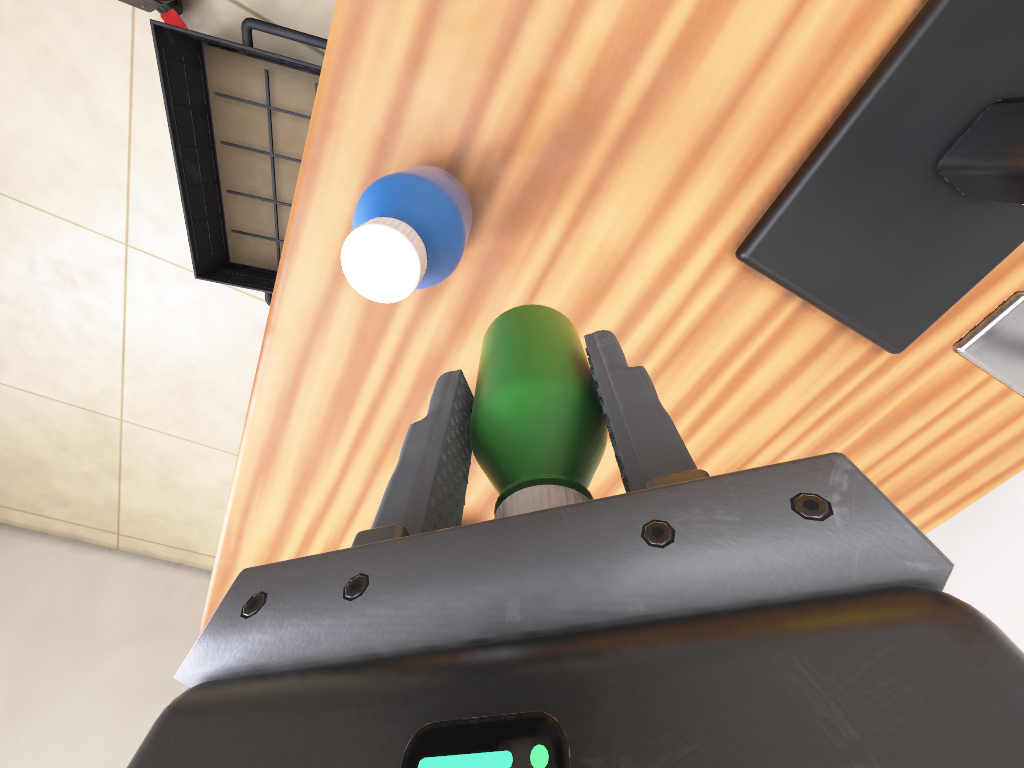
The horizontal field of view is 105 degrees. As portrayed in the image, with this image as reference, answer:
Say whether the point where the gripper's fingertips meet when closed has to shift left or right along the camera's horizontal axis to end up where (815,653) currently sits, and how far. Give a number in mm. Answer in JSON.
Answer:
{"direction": "right", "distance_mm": 25}

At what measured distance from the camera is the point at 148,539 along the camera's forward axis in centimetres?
155.1

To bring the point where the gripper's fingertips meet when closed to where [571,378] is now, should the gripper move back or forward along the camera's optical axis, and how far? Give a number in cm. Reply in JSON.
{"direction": "back", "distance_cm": 2.6}

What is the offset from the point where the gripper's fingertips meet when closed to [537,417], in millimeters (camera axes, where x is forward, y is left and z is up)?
(-38, -1, -14)

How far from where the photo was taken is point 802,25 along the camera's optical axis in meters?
0.227

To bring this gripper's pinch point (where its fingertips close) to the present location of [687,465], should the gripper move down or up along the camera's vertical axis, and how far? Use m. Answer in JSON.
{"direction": "down", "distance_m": 0.021}

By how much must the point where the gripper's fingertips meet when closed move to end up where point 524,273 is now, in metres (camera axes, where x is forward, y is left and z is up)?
(0.139, -0.003, 0.077)

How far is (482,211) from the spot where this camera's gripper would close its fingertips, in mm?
164

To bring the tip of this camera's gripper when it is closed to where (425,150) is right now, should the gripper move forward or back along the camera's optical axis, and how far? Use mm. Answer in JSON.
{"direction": "forward", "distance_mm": 96}

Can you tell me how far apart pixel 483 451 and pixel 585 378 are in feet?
0.140

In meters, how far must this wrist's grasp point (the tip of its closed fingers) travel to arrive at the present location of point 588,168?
0.178

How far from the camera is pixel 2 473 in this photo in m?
1.356

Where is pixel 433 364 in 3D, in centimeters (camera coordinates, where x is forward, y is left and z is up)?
(32.9, 6.5, 1.6)

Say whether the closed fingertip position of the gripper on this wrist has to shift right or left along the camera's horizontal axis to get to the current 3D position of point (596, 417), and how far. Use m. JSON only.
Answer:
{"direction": "right", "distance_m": 0.020}

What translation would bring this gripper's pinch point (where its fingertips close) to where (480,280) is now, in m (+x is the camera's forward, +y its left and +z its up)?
(0.140, 0.030, 0.073)

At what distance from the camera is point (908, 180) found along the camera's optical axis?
258mm

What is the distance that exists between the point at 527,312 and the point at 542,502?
0.318 ft

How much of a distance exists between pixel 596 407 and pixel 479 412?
0.124 feet

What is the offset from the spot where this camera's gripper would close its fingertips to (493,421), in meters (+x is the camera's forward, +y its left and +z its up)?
(-0.032, 0.012, -0.016)

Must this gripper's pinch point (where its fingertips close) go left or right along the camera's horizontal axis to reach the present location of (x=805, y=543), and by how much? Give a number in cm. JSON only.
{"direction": "right", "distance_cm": 3.2}
